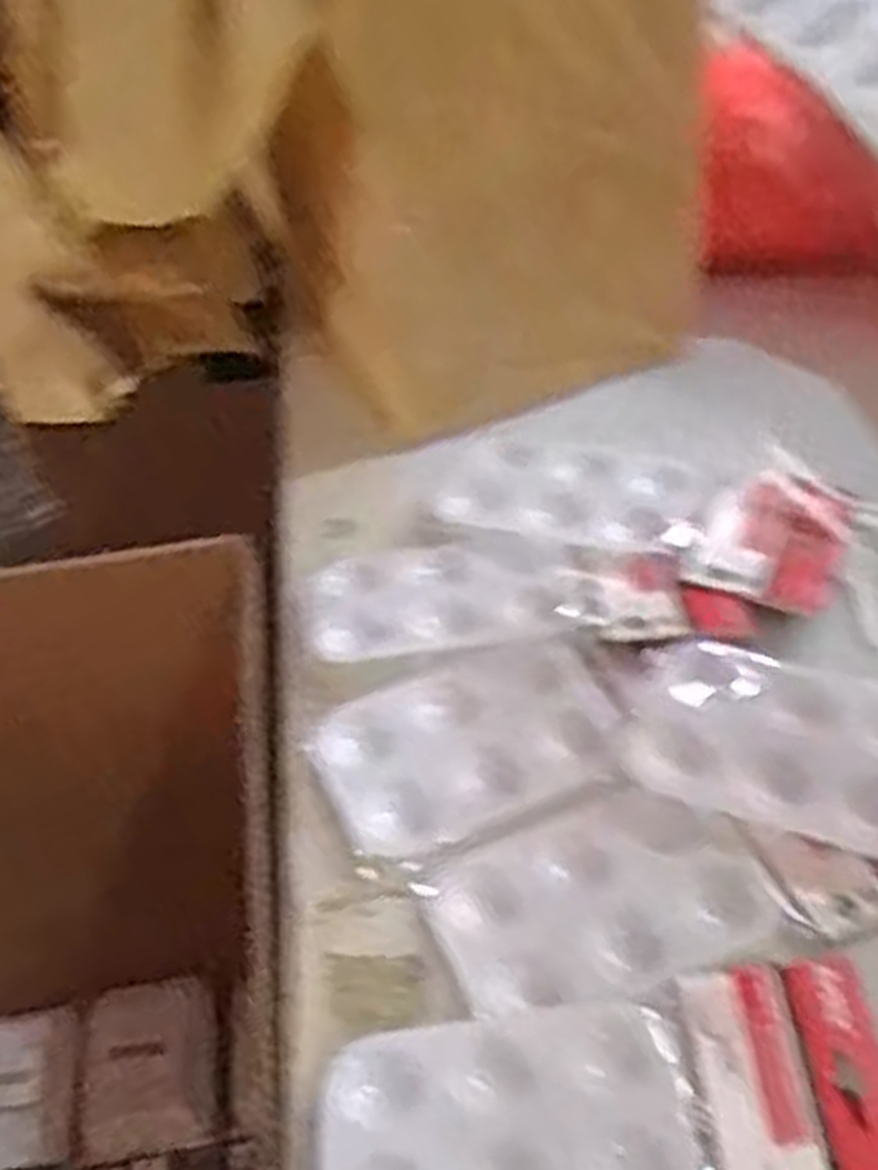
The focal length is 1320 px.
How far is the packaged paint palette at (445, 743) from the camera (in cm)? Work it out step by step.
Edge pixels: (329, 807), (610, 693)
Real size ≈ 12.9 cm
Apparent size = √((610 − 329)² + (807 − 693)²) = 303 px
Depth = focal length × real size / apparent size = 1320 × 12.9 / 303 = 56.2 cm
